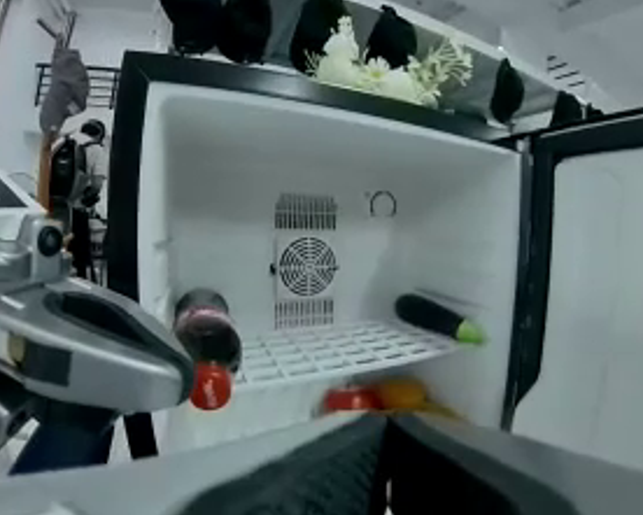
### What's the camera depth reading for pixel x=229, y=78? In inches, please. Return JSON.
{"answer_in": 9.7}

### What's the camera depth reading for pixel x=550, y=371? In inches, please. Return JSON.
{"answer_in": 12.3}

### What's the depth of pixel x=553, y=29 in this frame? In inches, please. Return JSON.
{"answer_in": 84.5}

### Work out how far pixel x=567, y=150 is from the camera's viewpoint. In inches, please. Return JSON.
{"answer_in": 11.3}

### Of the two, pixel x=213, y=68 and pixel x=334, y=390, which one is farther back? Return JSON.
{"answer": "pixel x=334, y=390"}

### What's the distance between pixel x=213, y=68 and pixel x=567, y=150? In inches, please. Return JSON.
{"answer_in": 13.1}

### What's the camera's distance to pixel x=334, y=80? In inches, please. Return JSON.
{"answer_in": 14.3}

